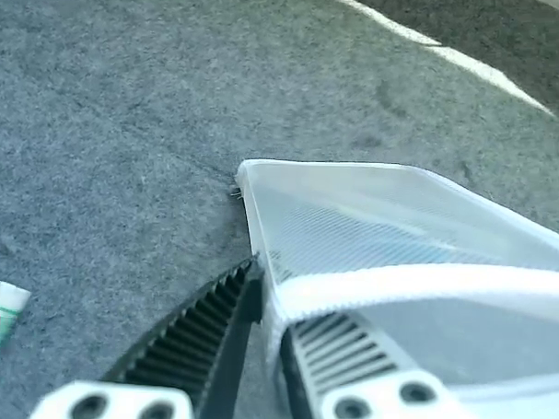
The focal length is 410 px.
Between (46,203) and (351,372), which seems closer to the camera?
(351,372)

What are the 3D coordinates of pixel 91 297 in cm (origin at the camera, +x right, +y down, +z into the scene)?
(-11.7, 5.5, 26.2)

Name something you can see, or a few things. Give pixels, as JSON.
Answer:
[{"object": "pouch", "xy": [381, 234]}]

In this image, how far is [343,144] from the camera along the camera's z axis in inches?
12.51

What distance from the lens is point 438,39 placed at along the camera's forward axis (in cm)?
36.5

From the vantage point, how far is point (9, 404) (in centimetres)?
23.7

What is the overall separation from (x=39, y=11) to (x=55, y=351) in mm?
267

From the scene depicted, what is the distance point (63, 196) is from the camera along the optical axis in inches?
11.17

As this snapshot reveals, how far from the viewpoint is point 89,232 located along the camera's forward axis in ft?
0.908

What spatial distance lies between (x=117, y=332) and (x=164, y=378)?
0.625 feet

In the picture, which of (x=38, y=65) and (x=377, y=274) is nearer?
(x=377, y=274)

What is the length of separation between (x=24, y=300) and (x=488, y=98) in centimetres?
37.2

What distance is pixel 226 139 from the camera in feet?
1.019

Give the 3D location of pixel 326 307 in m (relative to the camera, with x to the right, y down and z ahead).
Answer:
(0.011, 0.024, 0.101)

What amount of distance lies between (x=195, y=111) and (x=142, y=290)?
5.41 inches

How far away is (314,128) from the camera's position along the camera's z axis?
321 millimetres

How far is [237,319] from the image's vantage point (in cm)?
10.9

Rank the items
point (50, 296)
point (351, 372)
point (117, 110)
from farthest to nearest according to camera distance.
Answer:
point (117, 110)
point (50, 296)
point (351, 372)
